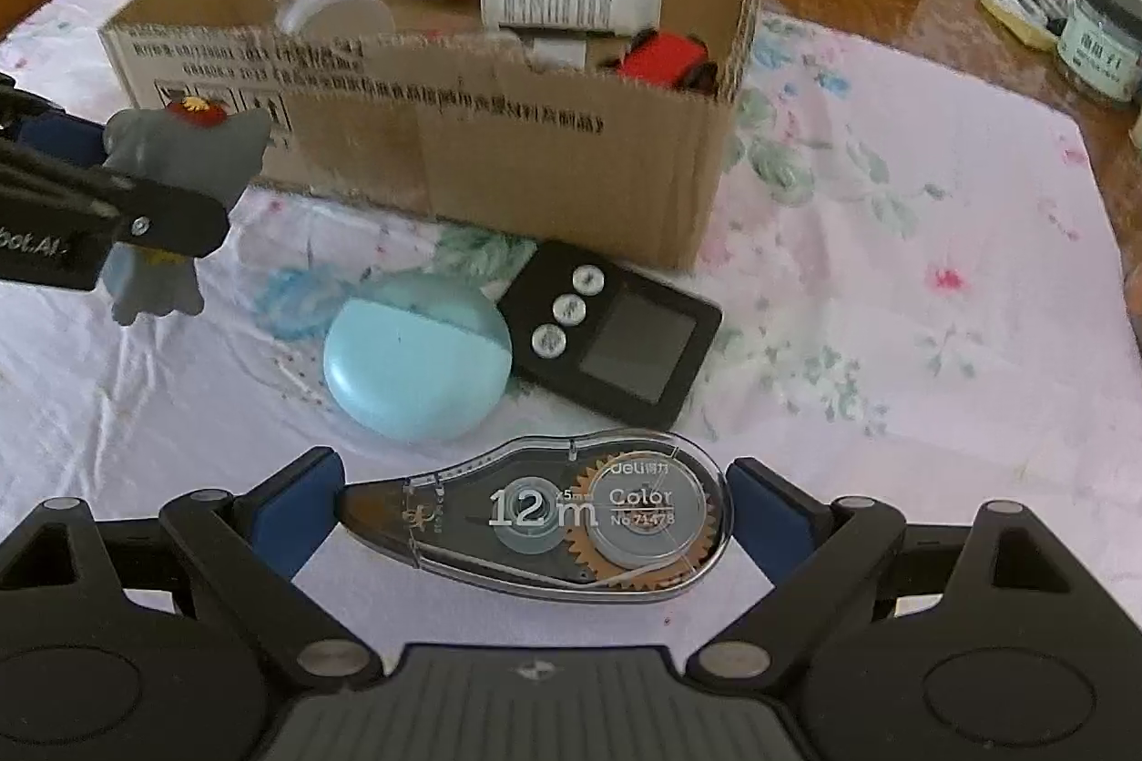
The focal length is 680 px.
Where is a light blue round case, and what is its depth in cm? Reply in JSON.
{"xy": [419, 352], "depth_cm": 19.1}
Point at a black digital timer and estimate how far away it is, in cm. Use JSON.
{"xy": [606, 335], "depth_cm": 21.4}
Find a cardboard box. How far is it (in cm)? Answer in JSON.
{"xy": [449, 126], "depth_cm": 21.2}
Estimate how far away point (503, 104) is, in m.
0.199
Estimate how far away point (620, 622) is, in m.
0.166
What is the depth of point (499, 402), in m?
0.209
